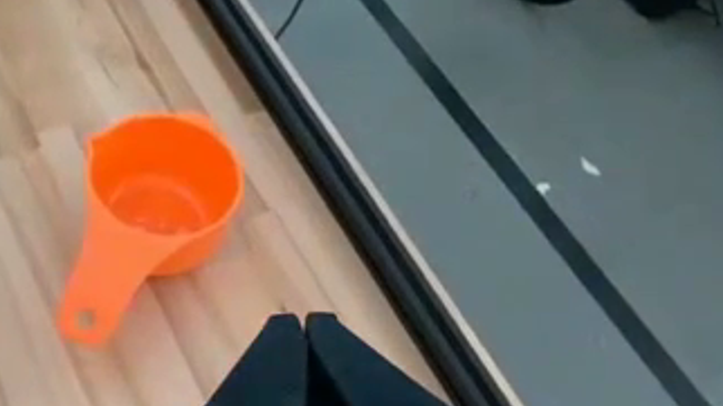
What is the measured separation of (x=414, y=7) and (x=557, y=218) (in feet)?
2.530

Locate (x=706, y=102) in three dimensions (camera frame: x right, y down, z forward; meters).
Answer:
(1.007, -0.300, 2.360)

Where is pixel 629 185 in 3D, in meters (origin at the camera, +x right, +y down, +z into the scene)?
(0.678, -0.045, 2.014)

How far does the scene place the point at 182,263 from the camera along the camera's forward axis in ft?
1.288

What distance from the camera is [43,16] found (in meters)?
0.487

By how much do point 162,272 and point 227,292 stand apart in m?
0.040

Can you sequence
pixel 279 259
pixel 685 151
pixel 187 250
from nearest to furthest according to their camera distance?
1. pixel 187 250
2. pixel 279 259
3. pixel 685 151

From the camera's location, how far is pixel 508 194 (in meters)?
1.852

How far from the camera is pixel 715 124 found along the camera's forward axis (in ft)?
7.548

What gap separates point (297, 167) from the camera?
48.7 centimetres

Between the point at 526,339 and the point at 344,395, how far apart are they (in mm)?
1584

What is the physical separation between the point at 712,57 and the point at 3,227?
2542mm

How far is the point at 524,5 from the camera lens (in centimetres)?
237.9

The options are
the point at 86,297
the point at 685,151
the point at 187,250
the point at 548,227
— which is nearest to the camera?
the point at 86,297

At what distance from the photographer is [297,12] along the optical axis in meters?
2.013

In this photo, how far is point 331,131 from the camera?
19.74 inches

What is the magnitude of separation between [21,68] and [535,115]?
5.755 feet

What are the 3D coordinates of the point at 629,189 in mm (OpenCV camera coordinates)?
(676, -33, 2008)

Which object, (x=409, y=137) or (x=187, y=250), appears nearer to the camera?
(x=187, y=250)

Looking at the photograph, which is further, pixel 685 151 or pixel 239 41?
pixel 685 151

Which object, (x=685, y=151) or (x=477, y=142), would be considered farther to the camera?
(x=685, y=151)

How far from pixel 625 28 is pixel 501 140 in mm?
799

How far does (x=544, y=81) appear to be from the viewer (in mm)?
2169
